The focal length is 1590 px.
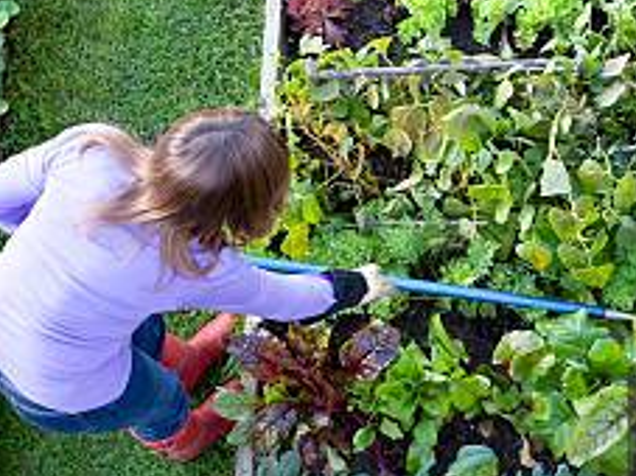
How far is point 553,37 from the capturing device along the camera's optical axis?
14.4 ft

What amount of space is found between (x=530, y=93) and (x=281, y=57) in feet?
2.66

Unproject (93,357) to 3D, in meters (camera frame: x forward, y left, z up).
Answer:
(3.45, 0.48, -0.25)

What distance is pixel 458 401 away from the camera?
4.00 m

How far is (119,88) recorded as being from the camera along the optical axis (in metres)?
4.81

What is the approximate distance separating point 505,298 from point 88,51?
1.63 metres

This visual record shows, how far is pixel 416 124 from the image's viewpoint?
13.8 ft

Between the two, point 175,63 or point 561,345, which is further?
point 175,63

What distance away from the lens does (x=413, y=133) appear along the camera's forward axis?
4.23 metres

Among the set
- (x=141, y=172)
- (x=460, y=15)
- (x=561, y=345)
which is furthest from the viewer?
(x=460, y=15)

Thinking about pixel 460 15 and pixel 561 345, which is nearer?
pixel 561 345

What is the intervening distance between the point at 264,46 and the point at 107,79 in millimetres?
512

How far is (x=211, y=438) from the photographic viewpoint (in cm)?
426

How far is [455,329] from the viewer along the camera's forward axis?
4212 mm

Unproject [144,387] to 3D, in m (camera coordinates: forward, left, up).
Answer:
(3.79, 0.41, -0.35)

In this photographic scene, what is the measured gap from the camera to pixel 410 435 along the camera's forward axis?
4.12 meters

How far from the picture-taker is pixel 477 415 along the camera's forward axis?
4.10m

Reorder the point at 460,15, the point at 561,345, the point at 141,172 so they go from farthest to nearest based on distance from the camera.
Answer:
1. the point at 460,15
2. the point at 561,345
3. the point at 141,172

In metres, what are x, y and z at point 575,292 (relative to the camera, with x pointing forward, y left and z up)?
(4.07, -0.67, -0.14)

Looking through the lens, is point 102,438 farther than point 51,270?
Yes

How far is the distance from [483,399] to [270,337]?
1.87ft

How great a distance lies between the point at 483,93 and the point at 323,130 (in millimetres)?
442

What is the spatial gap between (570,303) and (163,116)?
1426 mm
